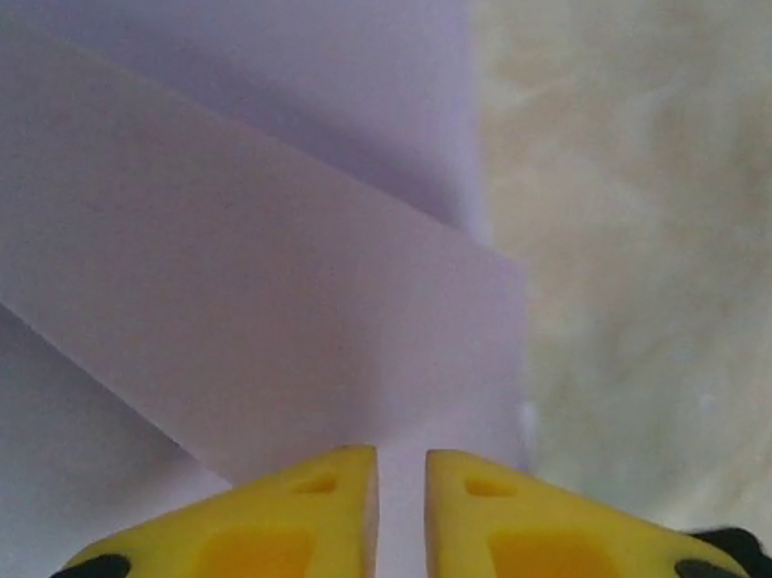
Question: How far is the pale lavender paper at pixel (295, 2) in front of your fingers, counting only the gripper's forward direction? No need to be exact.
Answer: The pale lavender paper at pixel (295, 2): 25 mm.

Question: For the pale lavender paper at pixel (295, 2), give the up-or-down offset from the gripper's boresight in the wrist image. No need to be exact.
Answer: 56 mm up in the wrist view.

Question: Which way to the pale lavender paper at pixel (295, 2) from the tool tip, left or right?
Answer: Going by the photo, left.

